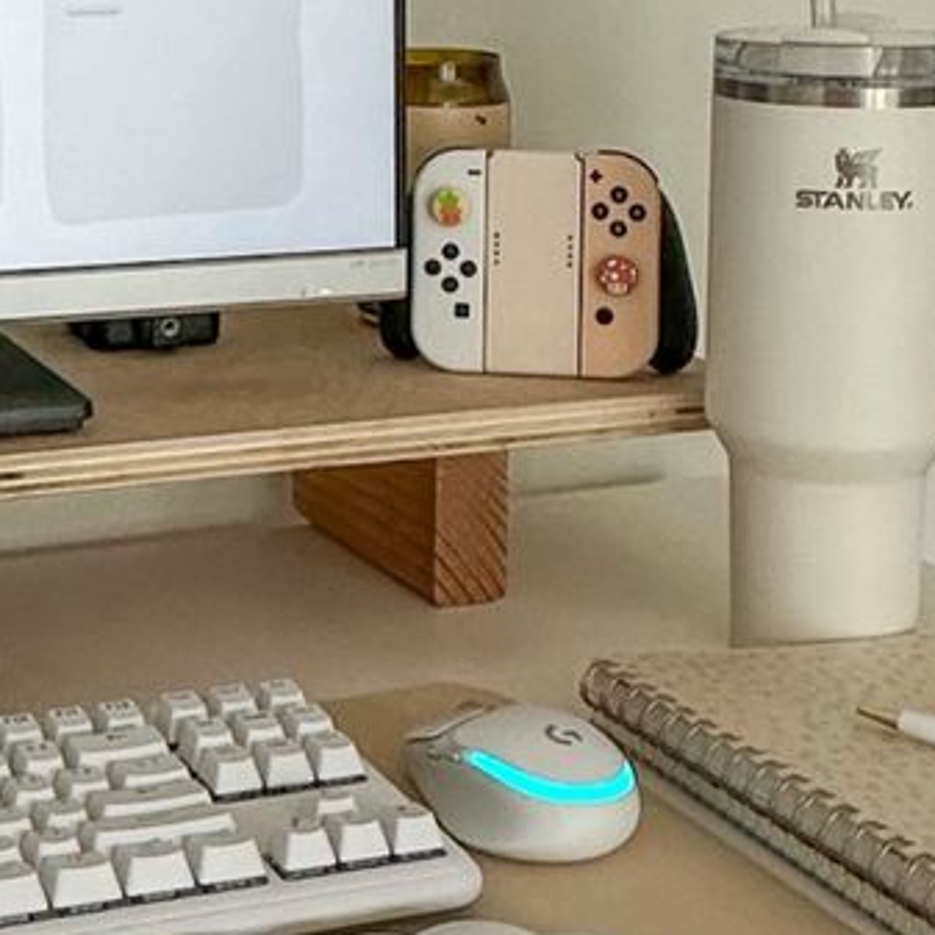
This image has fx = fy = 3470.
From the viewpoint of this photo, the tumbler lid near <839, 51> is 1256 millimetres away.
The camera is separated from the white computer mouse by 1106 millimetres.
